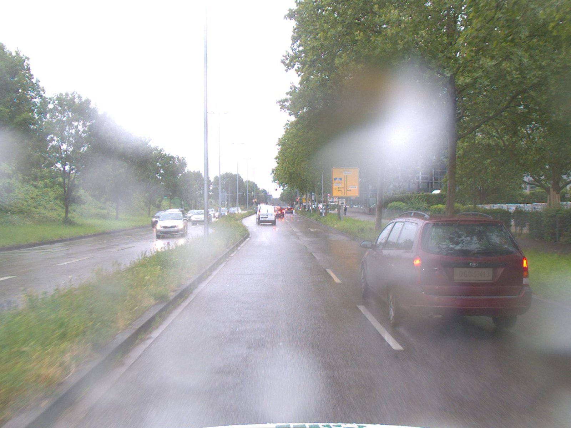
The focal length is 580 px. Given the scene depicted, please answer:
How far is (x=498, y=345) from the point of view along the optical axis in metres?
6.43

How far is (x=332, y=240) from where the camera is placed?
5534 cm

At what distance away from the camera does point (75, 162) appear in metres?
43.5

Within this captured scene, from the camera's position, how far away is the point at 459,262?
6.56 m

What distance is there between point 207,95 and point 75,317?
1601 cm

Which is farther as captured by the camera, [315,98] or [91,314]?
[315,98]

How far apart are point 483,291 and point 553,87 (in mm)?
12809

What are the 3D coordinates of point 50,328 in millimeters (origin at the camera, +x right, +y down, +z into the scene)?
(-2144, 995, 5275)

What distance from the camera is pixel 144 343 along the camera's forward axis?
654 cm

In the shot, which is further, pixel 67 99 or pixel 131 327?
pixel 67 99

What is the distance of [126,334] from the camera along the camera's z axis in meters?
6.37

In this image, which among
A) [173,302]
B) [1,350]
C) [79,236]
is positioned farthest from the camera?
[79,236]

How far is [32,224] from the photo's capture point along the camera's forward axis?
42.3 m

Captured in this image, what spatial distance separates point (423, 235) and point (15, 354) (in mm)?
4334

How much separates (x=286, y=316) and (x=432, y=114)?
15.5 m

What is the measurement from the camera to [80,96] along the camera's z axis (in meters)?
46.0

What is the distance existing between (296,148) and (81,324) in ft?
190

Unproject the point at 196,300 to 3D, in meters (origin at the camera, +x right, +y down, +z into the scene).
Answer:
(-1.48, 1.38, 9.64)

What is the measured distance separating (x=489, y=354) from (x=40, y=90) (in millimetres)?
31404

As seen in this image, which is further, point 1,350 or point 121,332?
point 121,332

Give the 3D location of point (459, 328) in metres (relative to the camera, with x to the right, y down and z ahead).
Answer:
(1.96, 1.23, 6.48)

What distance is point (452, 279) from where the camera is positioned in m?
6.52

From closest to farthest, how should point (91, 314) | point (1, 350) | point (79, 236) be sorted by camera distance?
point (1, 350) < point (91, 314) < point (79, 236)
